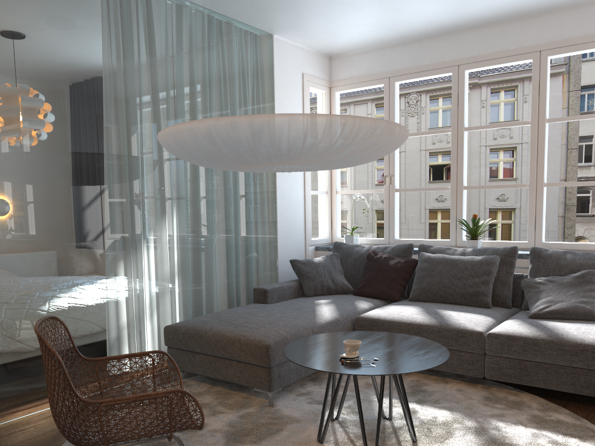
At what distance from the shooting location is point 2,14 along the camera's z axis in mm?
3074

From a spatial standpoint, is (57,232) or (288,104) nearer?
(57,232)

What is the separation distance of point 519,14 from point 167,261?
11.6 feet

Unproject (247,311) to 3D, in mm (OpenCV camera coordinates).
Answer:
(-377, 668, 3993)

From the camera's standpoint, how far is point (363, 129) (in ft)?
8.74

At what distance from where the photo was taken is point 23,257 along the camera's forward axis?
3127 millimetres

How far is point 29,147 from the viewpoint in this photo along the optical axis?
3.18 metres

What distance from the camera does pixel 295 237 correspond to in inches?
209

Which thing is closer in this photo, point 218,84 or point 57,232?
point 57,232

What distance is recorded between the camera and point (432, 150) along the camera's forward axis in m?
62.9

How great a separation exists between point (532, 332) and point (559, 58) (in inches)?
2317

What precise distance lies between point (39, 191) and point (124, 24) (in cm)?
131

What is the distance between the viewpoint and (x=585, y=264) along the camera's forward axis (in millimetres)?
3800

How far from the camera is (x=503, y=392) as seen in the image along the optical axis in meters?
3.36

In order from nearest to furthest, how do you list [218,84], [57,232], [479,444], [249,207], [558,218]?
[479,444] < [57,232] < [218,84] < [249,207] < [558,218]

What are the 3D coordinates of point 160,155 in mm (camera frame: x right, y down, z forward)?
(-1002, -494, 3958)

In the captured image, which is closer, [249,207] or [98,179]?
[98,179]

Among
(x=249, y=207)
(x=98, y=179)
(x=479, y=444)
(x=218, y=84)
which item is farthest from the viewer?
(x=249, y=207)

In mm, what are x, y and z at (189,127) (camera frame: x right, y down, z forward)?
(-532, -467, 2678)

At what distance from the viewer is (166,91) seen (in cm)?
401

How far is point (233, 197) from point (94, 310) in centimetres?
156

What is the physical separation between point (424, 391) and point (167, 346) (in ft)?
6.28

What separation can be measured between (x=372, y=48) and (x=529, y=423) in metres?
3.90
